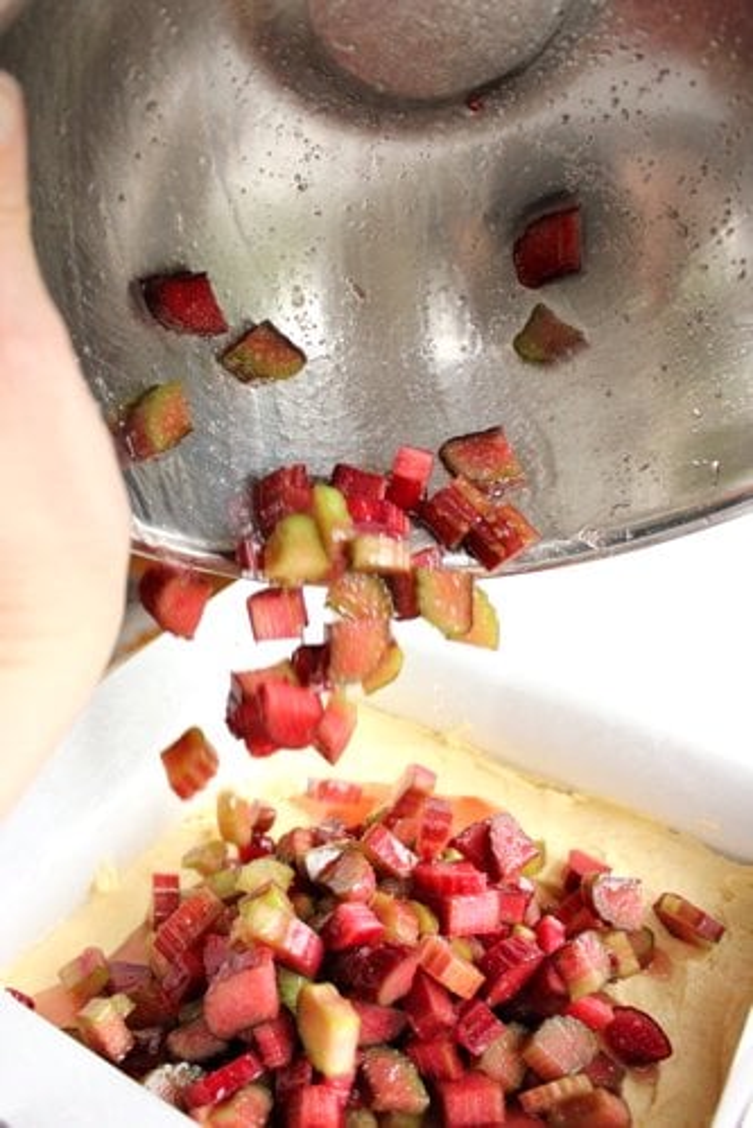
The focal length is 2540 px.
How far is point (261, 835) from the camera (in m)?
0.638
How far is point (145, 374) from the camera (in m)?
0.467
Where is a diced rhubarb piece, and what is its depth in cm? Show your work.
Position in the image: (329, 1029)
Edge pixels: (315, 984), (340, 1074)
Apparent size = √((340 - 315)² + (1074 - 984)²) = 93 px
Real size ≈ 2.1 cm
Distance from the camera = focal length · real size / apparent size = 2540 · 2.1 / 93 = 57.4 cm
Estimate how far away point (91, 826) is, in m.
0.624
